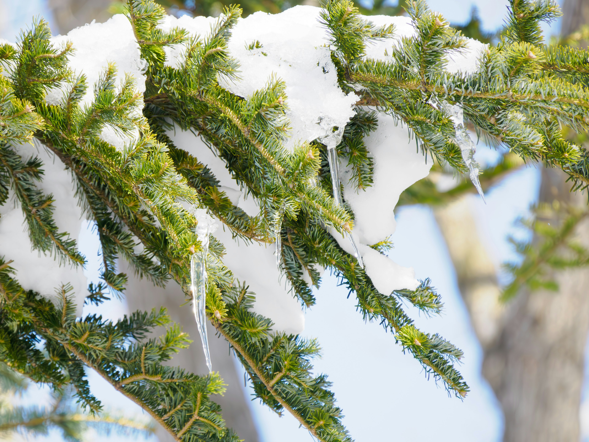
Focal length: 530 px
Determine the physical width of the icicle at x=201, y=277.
1.6 centimetres
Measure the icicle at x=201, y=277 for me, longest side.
15.5 centimetres
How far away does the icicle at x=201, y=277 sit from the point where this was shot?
49.9 centimetres
